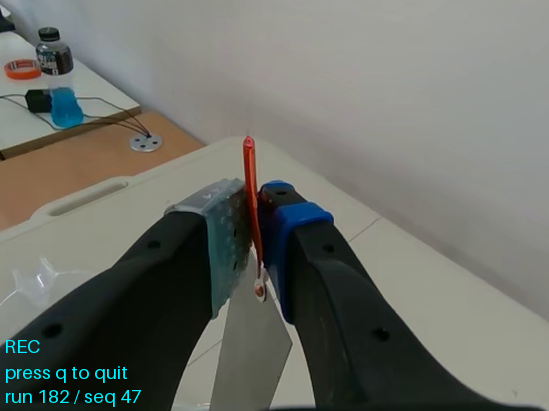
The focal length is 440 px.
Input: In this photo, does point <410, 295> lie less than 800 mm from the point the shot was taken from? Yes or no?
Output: Yes.
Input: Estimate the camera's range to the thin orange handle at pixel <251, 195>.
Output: Roughly 124 mm.
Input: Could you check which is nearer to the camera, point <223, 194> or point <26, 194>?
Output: Point <223, 194>.
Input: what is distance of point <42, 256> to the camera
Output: Roughly 481 mm.
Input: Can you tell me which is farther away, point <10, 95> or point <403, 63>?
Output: Point <10, 95>.
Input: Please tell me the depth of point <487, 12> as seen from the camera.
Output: Roughly 498 mm.
